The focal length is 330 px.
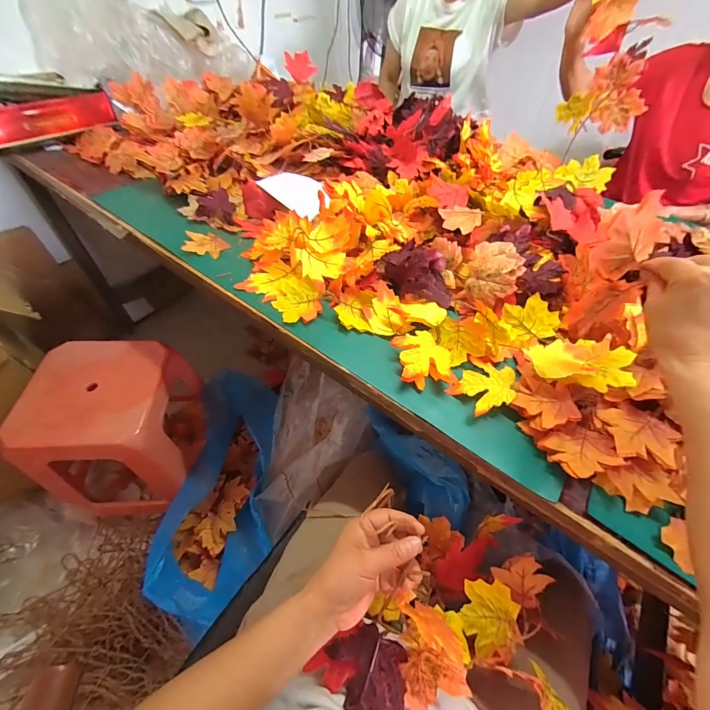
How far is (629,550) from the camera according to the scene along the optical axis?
14.56 inches

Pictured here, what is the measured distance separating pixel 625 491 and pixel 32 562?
1.30m

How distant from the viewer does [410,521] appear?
13.55 inches

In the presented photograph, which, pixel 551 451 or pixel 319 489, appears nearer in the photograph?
pixel 551 451

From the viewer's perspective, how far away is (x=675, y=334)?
0.30 m

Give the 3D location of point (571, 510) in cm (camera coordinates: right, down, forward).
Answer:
(25.6, 18.3, 39.0)

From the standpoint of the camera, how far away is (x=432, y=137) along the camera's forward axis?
77.3cm

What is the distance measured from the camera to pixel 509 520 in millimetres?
560

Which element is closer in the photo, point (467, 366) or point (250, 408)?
point (467, 366)

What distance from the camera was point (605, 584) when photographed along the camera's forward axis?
83.0 cm

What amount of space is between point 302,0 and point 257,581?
6.735 feet

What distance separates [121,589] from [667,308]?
3.812 ft

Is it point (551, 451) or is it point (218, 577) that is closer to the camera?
point (551, 451)

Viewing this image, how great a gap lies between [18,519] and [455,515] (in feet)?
3.90

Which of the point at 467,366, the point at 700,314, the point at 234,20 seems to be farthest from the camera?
the point at 234,20

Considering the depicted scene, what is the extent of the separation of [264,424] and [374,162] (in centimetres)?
75.4

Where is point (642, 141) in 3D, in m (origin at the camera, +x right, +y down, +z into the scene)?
(0.884, -0.656, 1.019)

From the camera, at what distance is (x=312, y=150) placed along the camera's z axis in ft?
2.59

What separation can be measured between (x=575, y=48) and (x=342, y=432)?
1.16 meters

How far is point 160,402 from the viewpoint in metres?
0.75

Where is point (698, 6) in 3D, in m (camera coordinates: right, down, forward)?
(1.199, -1.216, 1.154)

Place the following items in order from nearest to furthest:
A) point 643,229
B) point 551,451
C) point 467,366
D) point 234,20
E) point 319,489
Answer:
1. point 643,229
2. point 551,451
3. point 467,366
4. point 319,489
5. point 234,20

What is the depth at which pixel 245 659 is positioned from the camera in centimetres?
29.1
